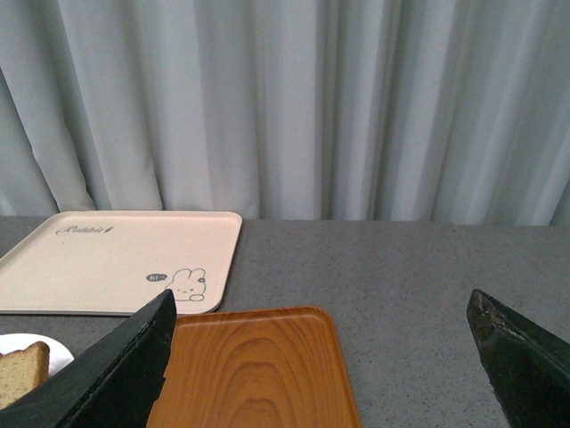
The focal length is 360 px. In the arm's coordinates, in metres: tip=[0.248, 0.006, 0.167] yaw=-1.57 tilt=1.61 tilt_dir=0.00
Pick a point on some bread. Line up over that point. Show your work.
Bread: pixel (22, 371)
Where the gripper would land: below the image
Offset right in the image ≈ -0.267 m
Offset up in the image ≈ 0.154 m
Image right, in the arm's axes = (cos(yaw), sin(yaw)) = (cos(-1.57), sin(-1.57)) = (0.001, -1.000)
Image up, in the arm's axes = (-sin(yaw), cos(yaw)) = (1.000, 0.001)
Move = offset right × image right + offset up × image up = -0.267 × (0.001, -1.000) + 0.154 × (1.000, 0.001) = (0.154, 0.267) m
Goal = tip + move = (0.248, 0.006) + (0.154, 0.267) = (0.402, 0.273) m
Length of the move = √(0.154² + 0.267²) = 0.308 m
Already lined up (within 0.02 m)? 0.308 ≥ 0.02, so no
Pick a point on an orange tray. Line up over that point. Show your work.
Orange tray: pixel (253, 366)
Where the gripper would land: below the image
Offset right in the image ≈ -0.053 m
Offset up in the image ≈ 0.205 m
Image right, in the arm's axes = (cos(yaw), sin(yaw)) = (cos(-1.57), sin(-1.57)) = (0.001, -1.000)
Image up, in the arm's axes = (-sin(yaw), cos(yaw)) = (1.000, 0.001)
Move = offset right × image right + offset up × image up = -0.053 × (0.001, -1.000) + 0.205 × (1.000, 0.001) = (0.205, 0.053) m
Goal = tip + move = (0.248, 0.006) + (0.205, 0.053) = (0.453, 0.059) m
Length of the move = √(0.205² + 0.053²) = 0.212 m
Already lined up (within 0.02 m)? 0.212 ≥ 0.02, so no
